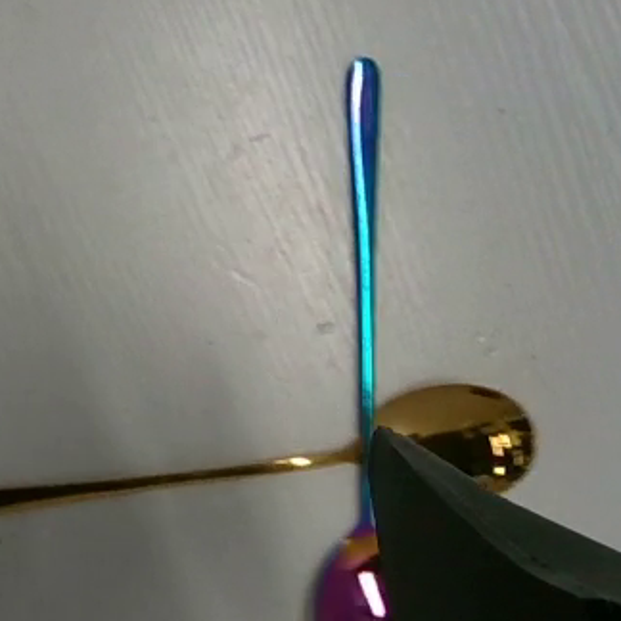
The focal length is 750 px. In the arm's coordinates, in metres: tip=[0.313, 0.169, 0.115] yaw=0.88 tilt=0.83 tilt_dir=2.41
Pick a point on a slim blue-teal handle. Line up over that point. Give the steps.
Slim blue-teal handle: pixel (365, 75)
Where the gripper would land: (170, 397)
Error right in the picture ≈ 0.062 m
Error up in the picture ≈ 0.106 m
Picture right, in the arm's axes = (cos(yaw), sin(yaw)) = (cos(0.88), sin(0.88)) = (0.637, 0.771)
Picture up, in the arm's axes = (-sin(yaw), cos(yaw)) = (-0.771, 0.637)
Move = error right * picture right + error up * picture up = 0.062 * (0.637, 0.771) + 0.106 * (-0.771, 0.637) = (-0.042, 0.115) m
Target = tip + move = (0.313, 0.169) + (-0.042, 0.115) = (0.271, 0.284) m
Distance to move = sqrt((-0.042)^2 + 0.115^2) = 0.122 m
Already lined up (within 0.02 m)? 0.122 >= 0.02, so no
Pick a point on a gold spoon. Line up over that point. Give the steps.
Gold spoon: pixel (476, 428)
Where the gripper would land: (170, 397)
Error right in the picture ≈ 0.095 m
Error up in the picture ≈ -0.007 m
Picture right, in the arm's axes = (cos(yaw), sin(yaw)) = (cos(0.88), sin(0.88)) = (0.637, 0.771)
Picture up, in the arm's axes = (-sin(yaw), cos(yaw)) = (-0.771, 0.637)
Move = error right * picture right + error up * picture up = 0.095 * (0.637, 0.771) + (-0.007) * (-0.771, 0.637) = (0.066, 0.069) m
Target = tip + move = (0.313, 0.169) + (0.066, 0.069) = (0.379, 0.238) m
Distance to move = sqrt(0.066^2 + 0.069^2) = 0.095 m
Already lined up (within 0.02 m)? 0.095 >= 0.02, so no
